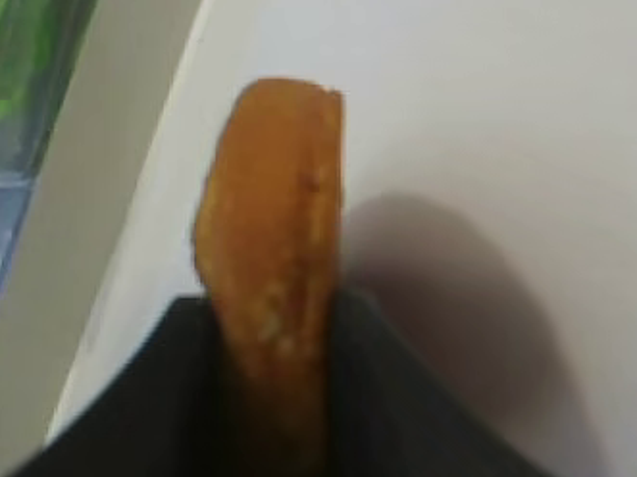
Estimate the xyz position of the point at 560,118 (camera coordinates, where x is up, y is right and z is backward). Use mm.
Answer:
(22, 44, -175)

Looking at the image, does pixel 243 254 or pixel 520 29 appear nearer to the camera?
pixel 243 254

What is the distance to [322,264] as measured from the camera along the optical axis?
112mm

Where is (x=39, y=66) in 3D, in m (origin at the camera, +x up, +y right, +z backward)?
(0.041, -0.067, -0.220)

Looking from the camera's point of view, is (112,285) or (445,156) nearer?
(445,156)

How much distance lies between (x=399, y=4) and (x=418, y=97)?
2.1 centimetres

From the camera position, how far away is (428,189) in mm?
190

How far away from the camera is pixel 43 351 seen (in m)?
0.245

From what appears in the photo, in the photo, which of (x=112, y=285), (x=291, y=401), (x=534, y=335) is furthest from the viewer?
(x=112, y=285)

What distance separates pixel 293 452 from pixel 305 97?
0.152ft

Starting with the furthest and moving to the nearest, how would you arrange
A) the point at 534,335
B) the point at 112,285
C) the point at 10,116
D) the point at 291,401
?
1. the point at 112,285
2. the point at 10,116
3. the point at 534,335
4. the point at 291,401

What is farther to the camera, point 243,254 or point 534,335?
point 534,335

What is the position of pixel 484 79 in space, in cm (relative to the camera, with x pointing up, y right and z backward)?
(3.1, 3.2, -18.5)

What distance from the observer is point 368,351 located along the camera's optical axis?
10.1cm

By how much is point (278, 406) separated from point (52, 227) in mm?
141

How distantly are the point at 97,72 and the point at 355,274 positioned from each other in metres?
0.080

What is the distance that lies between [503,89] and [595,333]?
4.8cm

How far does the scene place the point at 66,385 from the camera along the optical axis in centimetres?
25.2

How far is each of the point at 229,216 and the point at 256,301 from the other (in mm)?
11

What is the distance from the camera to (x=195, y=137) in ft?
0.753

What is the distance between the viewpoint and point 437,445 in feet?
0.271

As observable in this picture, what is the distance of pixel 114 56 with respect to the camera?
8.78 inches

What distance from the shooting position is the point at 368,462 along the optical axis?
0.272ft
